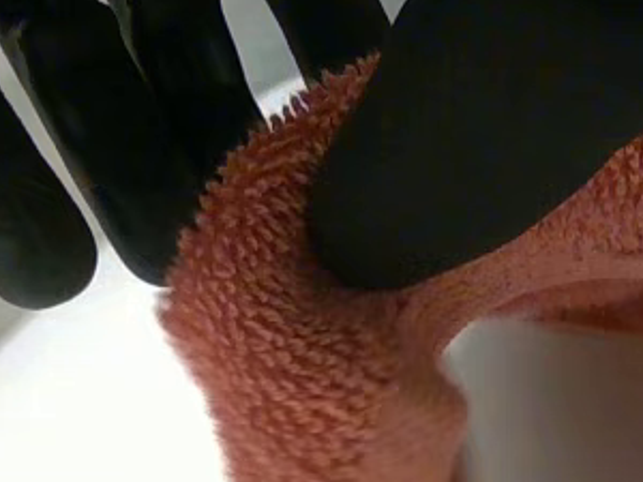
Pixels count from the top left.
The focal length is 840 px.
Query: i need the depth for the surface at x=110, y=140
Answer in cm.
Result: Roughly 12.5 centimeters.
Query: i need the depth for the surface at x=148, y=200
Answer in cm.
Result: Roughly 12.6 centimeters.
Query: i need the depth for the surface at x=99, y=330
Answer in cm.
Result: Roughly 60.4 centimeters.
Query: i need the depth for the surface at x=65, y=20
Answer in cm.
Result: Roughly 12.5 centimeters.
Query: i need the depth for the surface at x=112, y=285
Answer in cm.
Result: Roughly 68.0 centimeters.
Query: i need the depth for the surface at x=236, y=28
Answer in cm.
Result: Roughly 100.6 centimeters.
